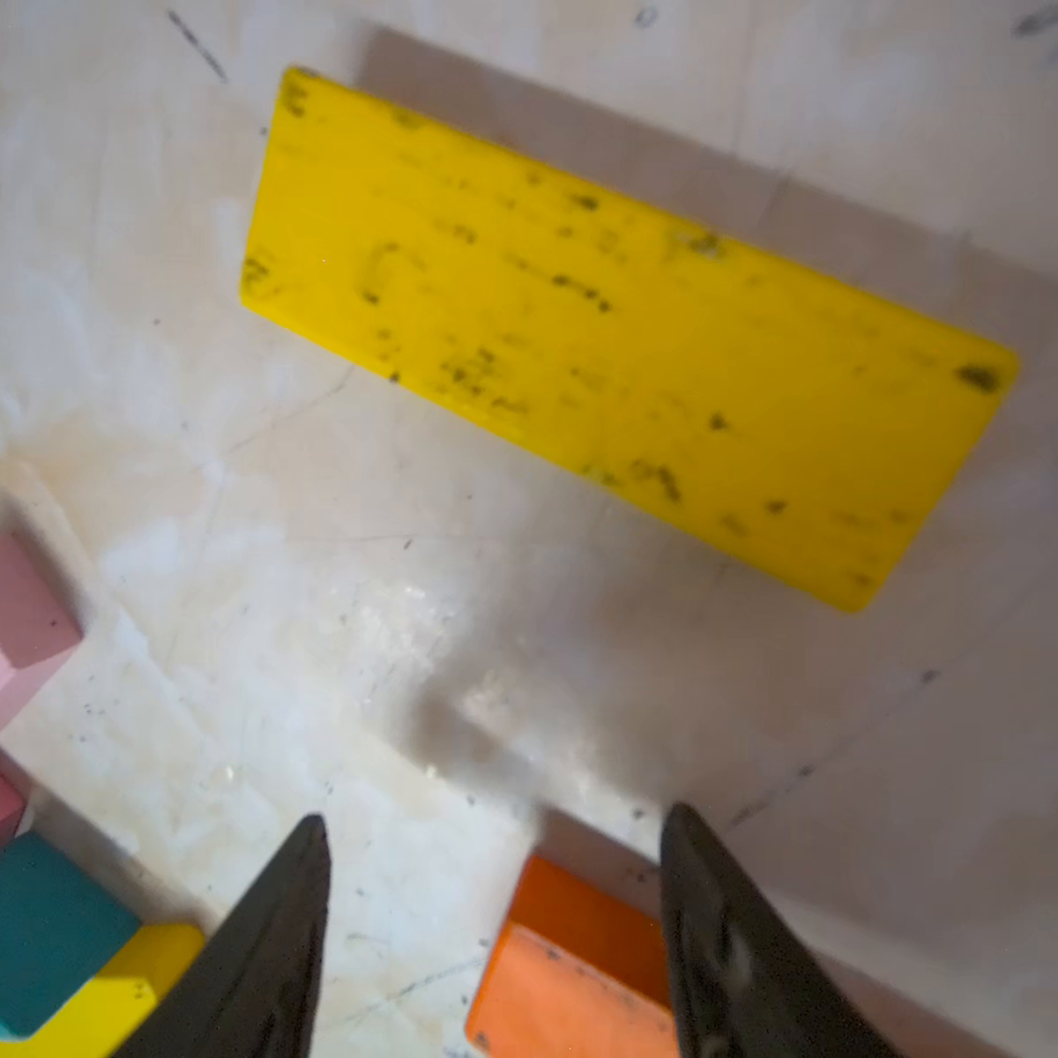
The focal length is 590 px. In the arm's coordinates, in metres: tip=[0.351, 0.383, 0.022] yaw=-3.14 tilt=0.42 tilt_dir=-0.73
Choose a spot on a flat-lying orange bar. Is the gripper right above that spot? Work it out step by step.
Flat-lying orange bar: pixel (571, 962)
Going straight down, the gripper lands at: (500, 811)
Error right in the picture ≈ 0.015 m
Error up in the picture ≈ -0.013 m
Picture right, in the arm's axes = (cos(yaw), sin(yaw)) = (cos(-3.14), sin(-3.14)) = (-1.000, -0.002)
Picture up, in the arm's axes = (-sin(yaw), cos(yaw)) = (0.002, -1.000)
Move = error right * picture right + error up * picture up = 0.015 * (-1.000, -0.002) + (-0.013) * (0.002, -1.000) = (-0.015, 0.013) m
Goal = tip + move = (0.351, 0.383) + (-0.015, 0.013) = (0.336, 0.396) m
Length of the move = sqrt((-0.015)^2 + 0.013^2) = 0.01985 m
Lined up (within 0.02 m)? 0.01985 < 0.02, so yes
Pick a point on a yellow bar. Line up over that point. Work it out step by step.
Yellow bar: pixel (626, 338)
Going straight down, the gripper lands at: (500, 811)
Error right in the picture ≈ 0.019 m
Error up in the picture ≈ 0.075 m
Picture right, in the arm's axes = (cos(yaw), sin(yaw)) = (cos(-3.14), sin(-3.14)) = (-1.000, -0.002)
Picture up, in the arm's axes = (-sin(yaw), cos(yaw)) = (0.002, -1.000)
Move = error right * picture right + error up * picture up = 0.019 * (-1.000, -0.002) + 0.075 * (0.002, -1.000) = (-0.019, -0.075) m
Goal = tip + move = (0.351, 0.383) + (-0.019, -0.075) = (0.332, 0.308) m
Length of the move = sqrt((-0.019)^2 + (-0.075)^2) = 0.077 m
Lined up already (within 0.02 m)? 0.077 >= 0.02, so no
